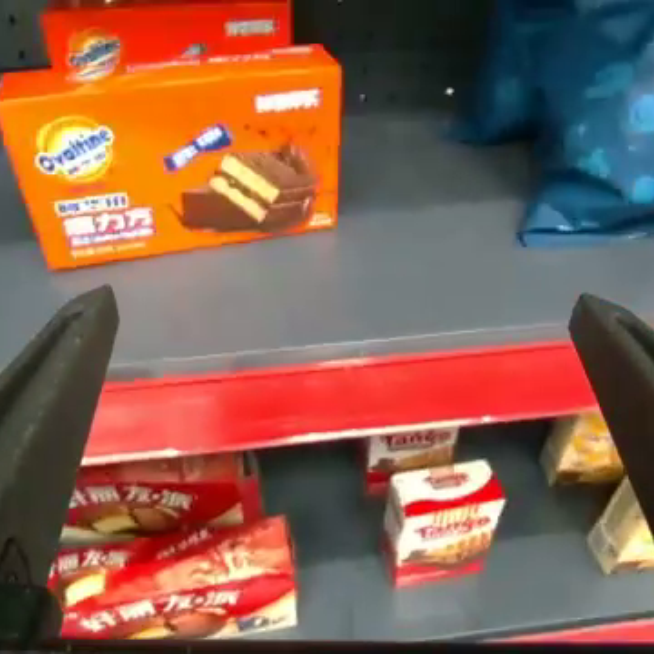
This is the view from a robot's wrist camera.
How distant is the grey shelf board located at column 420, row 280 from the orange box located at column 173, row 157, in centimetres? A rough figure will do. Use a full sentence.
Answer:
The vector from the orange box located at column 173, row 157 to the grey shelf board located at column 420, row 280 has a length of 16 centimetres.
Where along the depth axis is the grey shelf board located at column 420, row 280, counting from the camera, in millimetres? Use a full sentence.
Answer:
The camera is separated from the grey shelf board located at column 420, row 280 by 349 millimetres.
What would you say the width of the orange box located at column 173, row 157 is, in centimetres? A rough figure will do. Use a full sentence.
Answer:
The orange box located at column 173, row 157 is approximately 11 centimetres in width.
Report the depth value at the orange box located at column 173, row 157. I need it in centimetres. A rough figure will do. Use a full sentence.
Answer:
From the lens, the orange box located at column 173, row 157 is about 33 centimetres away.
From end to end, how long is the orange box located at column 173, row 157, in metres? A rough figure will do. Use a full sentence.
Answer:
The span of the orange box located at column 173, row 157 along its longest direction is 0.18 metres.
